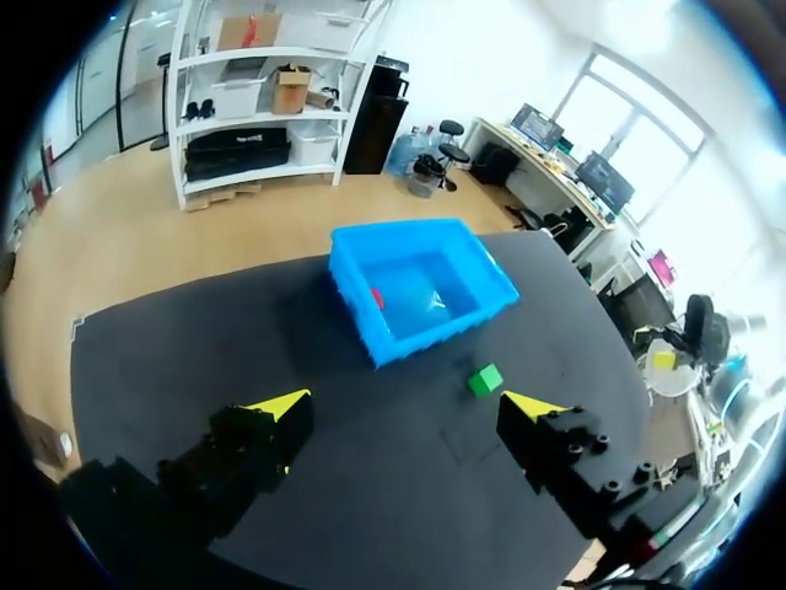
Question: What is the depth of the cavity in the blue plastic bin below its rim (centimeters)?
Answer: 6.9

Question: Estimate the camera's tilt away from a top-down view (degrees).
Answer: 41

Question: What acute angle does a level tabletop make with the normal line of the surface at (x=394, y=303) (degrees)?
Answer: 86

